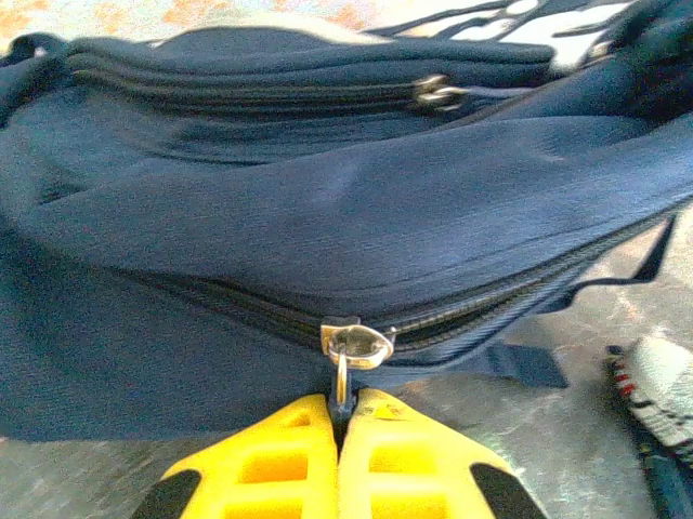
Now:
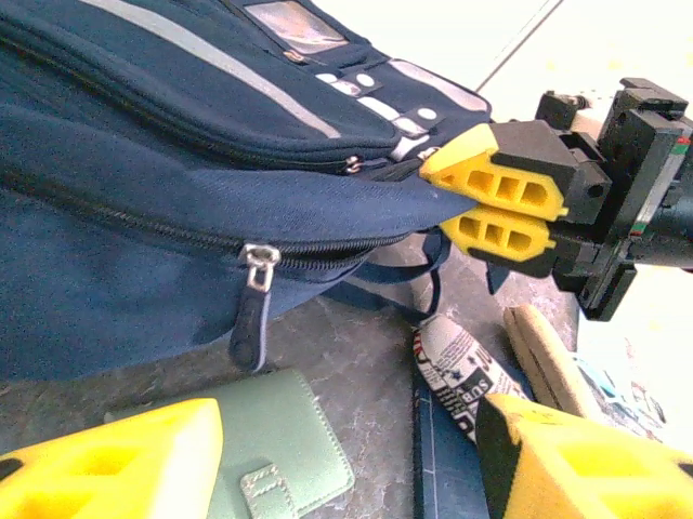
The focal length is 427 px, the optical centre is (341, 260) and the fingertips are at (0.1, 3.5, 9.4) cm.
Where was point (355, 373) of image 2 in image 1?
[549, 422]
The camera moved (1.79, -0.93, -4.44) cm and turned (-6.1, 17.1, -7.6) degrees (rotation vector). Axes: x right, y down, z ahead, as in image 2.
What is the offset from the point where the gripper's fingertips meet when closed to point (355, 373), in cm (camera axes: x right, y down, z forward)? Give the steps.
In image 1: (549, 422)
Lens distortion: small
Without the rotation = (549, 422) rotated by (6.1, -17.1, 7.6) degrees = (387, 376)
Parallax in x = 387 − 355 = 32 px
Pixels from centre = 387 − 341 = 46 px
Depth = (focal length × move right − pixels from centre × move ahead) / parallax = (427 × 1.79 − 46 × (-4.44)) / 32 = (764.33 − (-204.24)) / 32 = 968.57 / 32 = 30.3 cm
Right of the camera = (x − centre x) × depth / focal length = (355 − 341) × 30.3 / 427 = 1.0 cm
Down from the camera = (y − centre y) × depth / focal length = (373 − 260) × 30.3 / 427 = 8.0 cm
From the fingertips = (right, down, depth) − fingertips = (1.0, 8.0, 30.3) − (0.1, 3.5, 9.4) = (0.9, 4.5, 20.9) cm
Between the fingers? no
